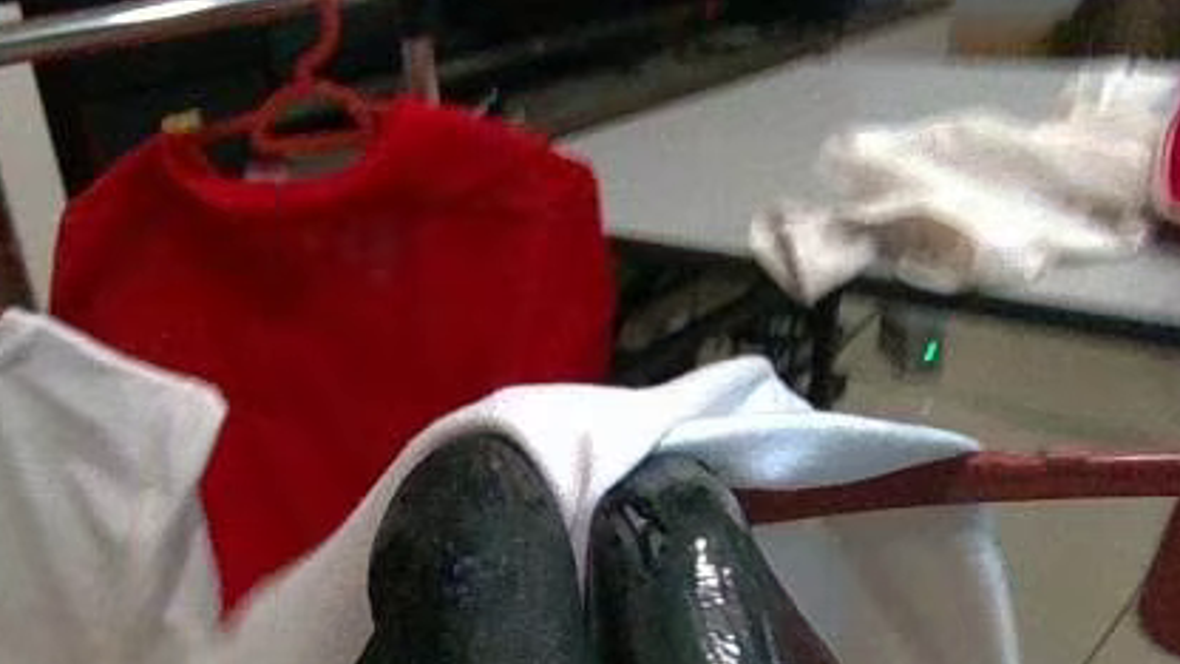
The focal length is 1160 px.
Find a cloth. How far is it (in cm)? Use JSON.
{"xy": [963, 200], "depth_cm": 69.1}
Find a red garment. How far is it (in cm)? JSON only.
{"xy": [358, 299], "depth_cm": 75.7}
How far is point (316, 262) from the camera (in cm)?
73.7
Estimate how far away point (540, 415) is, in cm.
9.3
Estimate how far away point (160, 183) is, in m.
0.709
